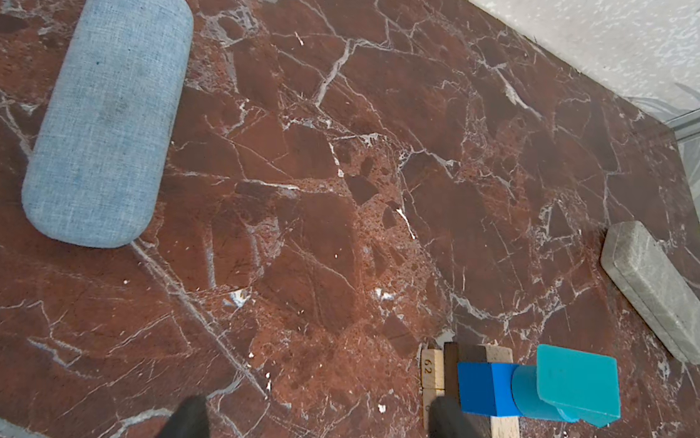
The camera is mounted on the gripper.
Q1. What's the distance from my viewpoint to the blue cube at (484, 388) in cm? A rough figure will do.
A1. 29

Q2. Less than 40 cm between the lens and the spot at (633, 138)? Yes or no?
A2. No.

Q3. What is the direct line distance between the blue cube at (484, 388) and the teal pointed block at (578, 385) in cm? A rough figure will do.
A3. 6

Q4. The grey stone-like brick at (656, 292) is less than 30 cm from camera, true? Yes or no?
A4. No.

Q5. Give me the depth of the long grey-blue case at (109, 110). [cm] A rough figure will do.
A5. 21

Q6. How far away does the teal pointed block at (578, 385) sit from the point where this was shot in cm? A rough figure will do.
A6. 26

